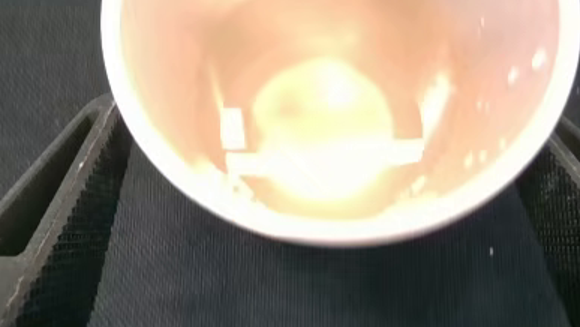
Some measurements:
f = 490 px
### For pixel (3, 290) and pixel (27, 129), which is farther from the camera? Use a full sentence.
Of pixel (3, 290) and pixel (27, 129), the one sitting further away is pixel (27, 129).

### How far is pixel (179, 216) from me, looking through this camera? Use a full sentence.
The range from the camera to pixel (179, 216) is 173 mm.

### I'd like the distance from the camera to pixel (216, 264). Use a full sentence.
The distance between the lens and pixel (216, 264) is 170 mm.

